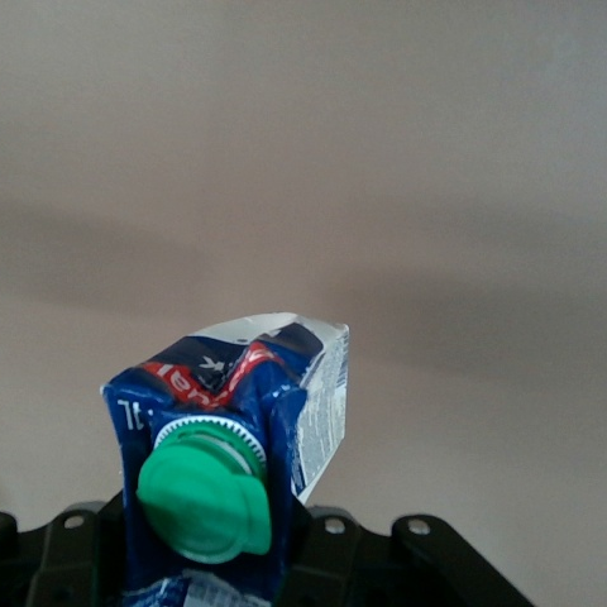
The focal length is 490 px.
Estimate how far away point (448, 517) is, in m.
0.651
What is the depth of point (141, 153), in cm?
49.1
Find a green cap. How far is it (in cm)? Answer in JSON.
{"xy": [200, 483], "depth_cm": 11.4}
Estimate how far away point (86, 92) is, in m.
0.472
